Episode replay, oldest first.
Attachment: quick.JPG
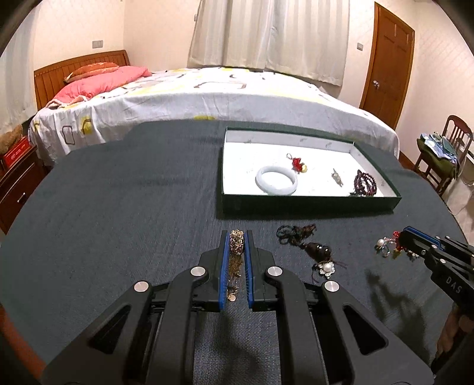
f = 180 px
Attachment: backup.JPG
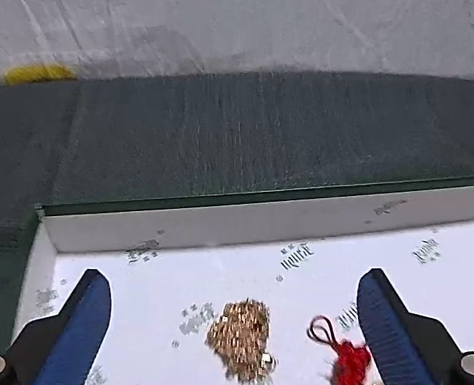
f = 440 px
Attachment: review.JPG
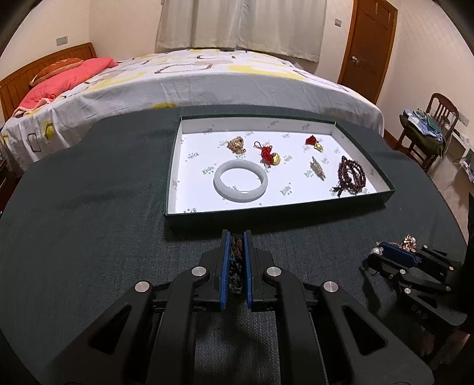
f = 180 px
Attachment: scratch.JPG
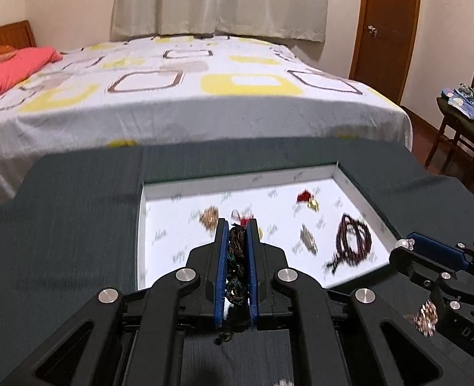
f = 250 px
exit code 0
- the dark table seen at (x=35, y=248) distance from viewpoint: 26.4 cm
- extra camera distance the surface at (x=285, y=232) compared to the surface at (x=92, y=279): 7.9 cm
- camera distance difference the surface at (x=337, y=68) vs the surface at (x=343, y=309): 185.3 cm
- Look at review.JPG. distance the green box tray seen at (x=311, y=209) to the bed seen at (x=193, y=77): 48.0 cm
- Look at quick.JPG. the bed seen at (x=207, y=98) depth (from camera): 54.5 cm
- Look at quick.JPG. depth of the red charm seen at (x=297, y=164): 31.9 cm
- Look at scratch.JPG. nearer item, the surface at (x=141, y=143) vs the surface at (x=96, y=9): The surface at (x=141, y=143)
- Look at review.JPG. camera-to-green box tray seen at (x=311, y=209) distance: 18.6 cm
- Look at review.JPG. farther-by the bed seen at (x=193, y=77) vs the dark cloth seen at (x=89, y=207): 25.7 cm
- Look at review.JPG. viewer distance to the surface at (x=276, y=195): 22.8 cm
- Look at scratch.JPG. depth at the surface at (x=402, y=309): 23.4 cm
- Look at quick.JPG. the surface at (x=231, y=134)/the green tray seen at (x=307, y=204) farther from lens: The surface at (x=231, y=134)
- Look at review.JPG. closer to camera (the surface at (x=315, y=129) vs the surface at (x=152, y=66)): The surface at (x=315, y=129)
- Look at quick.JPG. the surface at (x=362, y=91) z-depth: 160.4 cm
